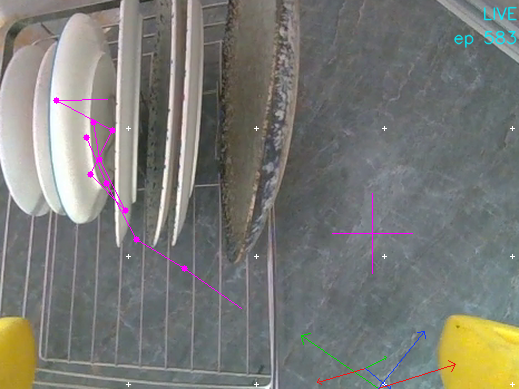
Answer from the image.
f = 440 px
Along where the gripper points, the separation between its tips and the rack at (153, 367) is 26.9 centimeters.
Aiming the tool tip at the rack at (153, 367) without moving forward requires 9.1 centimeters to the left and 33.0 centimeters down.
